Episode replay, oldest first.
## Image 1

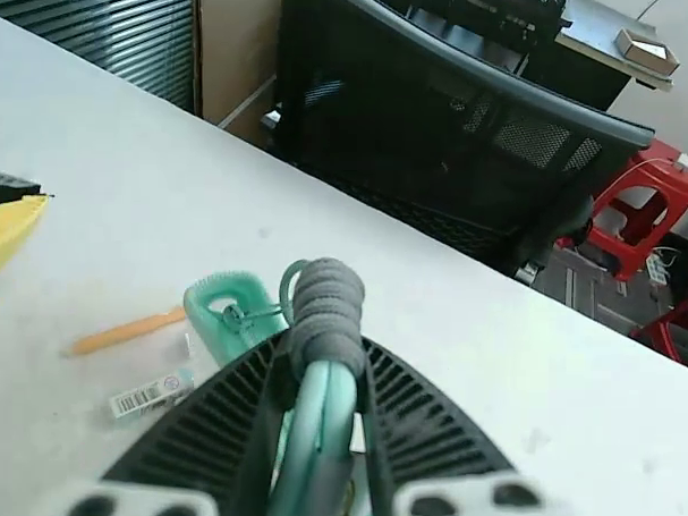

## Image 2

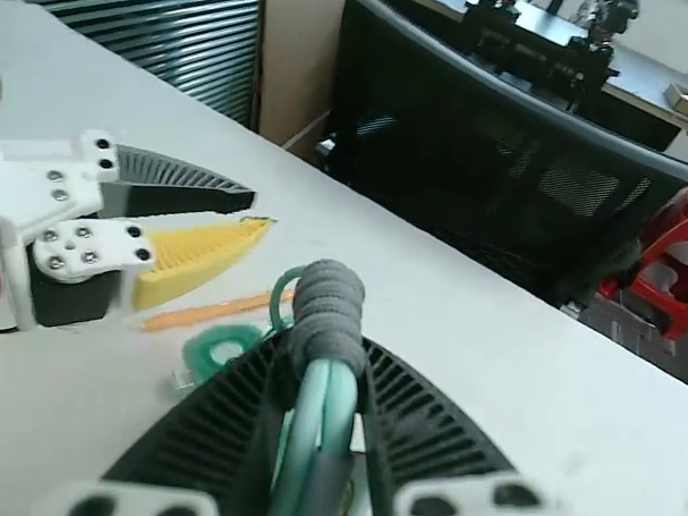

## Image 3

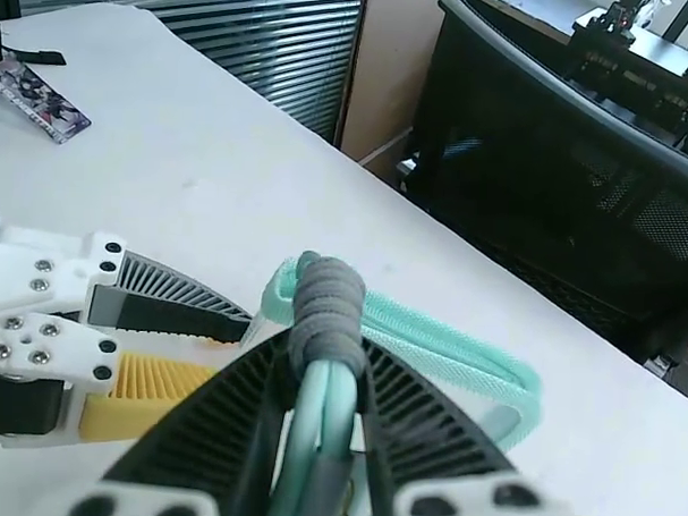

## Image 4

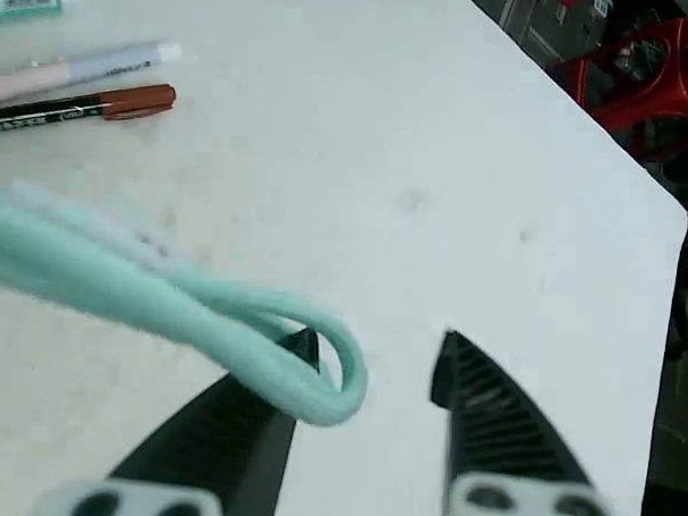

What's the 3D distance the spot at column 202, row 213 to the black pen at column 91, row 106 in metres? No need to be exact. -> The distance is about 0.08m.
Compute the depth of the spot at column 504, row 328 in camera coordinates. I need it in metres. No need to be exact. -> About 0.42m.
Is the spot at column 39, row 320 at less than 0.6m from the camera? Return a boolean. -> true
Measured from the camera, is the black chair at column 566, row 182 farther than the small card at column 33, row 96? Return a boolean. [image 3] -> true
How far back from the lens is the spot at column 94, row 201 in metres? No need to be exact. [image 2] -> The camera is 0.18m from the spot at column 94, row 201.
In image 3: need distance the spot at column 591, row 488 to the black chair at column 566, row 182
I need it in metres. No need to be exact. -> Around 0.34m.
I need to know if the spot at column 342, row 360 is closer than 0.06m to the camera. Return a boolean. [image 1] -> false
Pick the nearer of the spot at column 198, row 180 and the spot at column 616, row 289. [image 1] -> The spot at column 198, row 180 is closest.
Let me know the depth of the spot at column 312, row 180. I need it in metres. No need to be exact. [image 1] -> It's roughly 0.58m from the lens.
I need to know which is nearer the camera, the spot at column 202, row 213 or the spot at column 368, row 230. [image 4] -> The spot at column 202, row 213 sits closer.
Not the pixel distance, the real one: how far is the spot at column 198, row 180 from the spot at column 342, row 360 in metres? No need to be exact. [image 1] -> About 0.45m apart.
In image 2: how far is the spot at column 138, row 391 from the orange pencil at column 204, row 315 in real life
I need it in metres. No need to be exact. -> About 0.08m, straight-line.
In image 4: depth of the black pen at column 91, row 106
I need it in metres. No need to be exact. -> It's 0.27m away.
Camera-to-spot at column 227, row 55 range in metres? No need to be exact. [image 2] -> Roughly 1.18m from the viewpoint.
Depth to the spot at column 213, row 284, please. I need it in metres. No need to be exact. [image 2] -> The depth is 0.45m.
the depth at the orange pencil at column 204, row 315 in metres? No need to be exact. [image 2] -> Depth: 0.43m.
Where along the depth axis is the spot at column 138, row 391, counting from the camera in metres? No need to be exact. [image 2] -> The spot at column 138, row 391 sits about 0.37m away.
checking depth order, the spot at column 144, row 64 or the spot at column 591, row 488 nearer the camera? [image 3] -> The spot at column 591, row 488, by the look of it.
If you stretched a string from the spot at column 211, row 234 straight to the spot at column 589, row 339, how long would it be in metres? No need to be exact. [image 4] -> Estimated: 0.36m.
